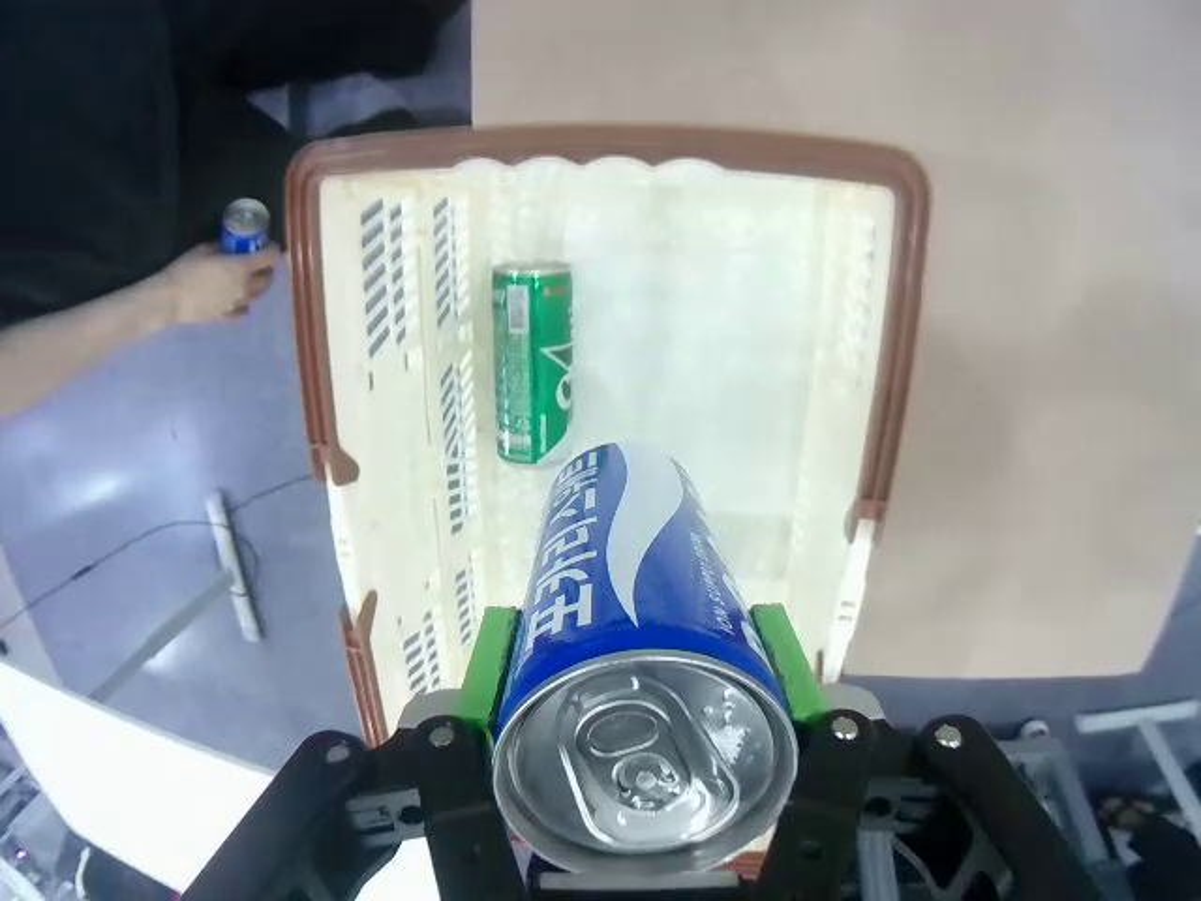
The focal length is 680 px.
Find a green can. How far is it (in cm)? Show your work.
Position in the image: (532, 291)
Opposite edges: (532, 261), (532, 462)
Size in the image = 462 - 261 = 201 px
Real size ≈ 12.9 cm
Distance = focal length · real size / size in the image = 680 · 12.9 / 201 = 43.6 cm
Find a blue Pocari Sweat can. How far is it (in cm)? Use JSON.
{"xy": [648, 742], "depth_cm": 10.3}
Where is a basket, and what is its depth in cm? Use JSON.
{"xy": [744, 261], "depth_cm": 41.6}
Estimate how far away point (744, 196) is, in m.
0.400
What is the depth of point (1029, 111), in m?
0.339
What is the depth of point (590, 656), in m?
0.100
